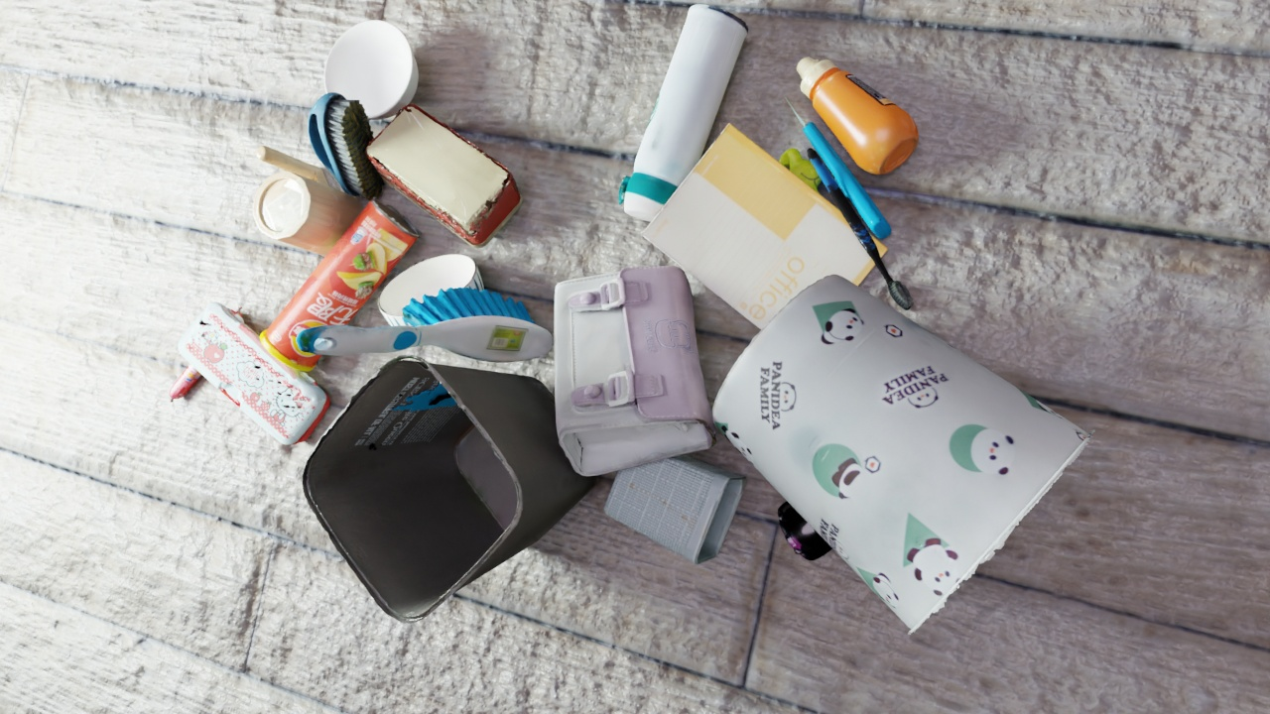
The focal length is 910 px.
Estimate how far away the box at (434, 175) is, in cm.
102.4
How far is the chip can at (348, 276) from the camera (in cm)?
106.8
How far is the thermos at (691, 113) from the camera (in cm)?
96.1
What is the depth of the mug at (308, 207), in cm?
107.3
